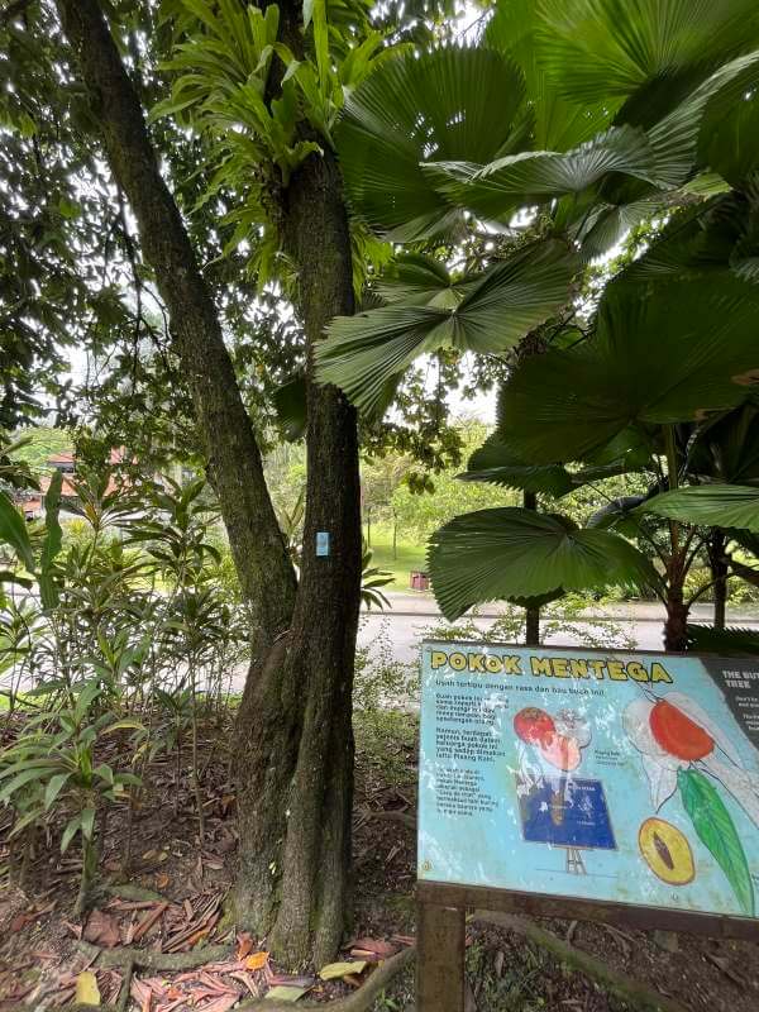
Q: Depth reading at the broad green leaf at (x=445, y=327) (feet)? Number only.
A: 6.0
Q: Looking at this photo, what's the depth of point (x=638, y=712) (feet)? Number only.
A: 5.5
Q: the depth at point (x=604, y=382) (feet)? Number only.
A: 5.8
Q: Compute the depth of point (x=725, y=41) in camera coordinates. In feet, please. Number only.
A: 5.5
